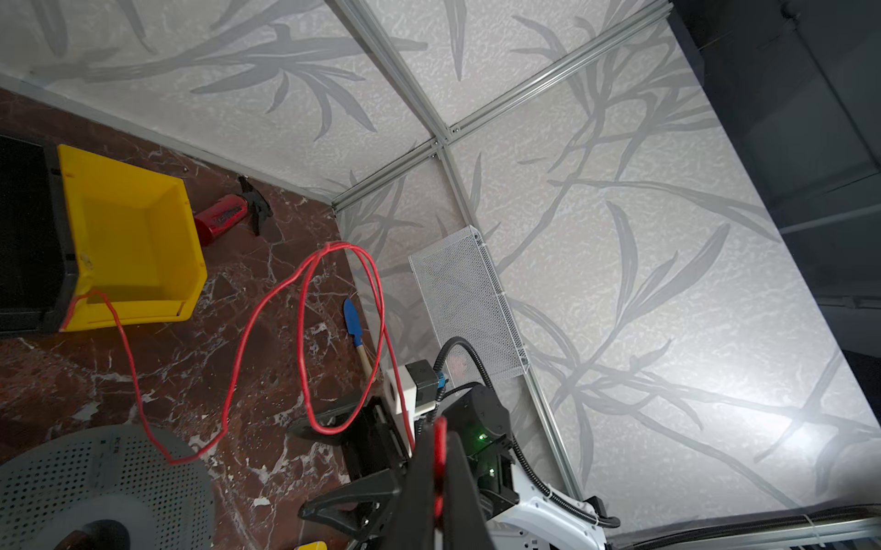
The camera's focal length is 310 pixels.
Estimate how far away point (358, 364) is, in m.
0.768
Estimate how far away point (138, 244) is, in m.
0.428
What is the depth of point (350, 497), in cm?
26.3
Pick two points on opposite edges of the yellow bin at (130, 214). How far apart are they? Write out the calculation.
Physical span ≈ 18.4 cm
Edge pixels: (126, 164), (144, 322)
Apparent span = sqrt((144 - 126)^2 + (322 - 164)^2) = 159 px
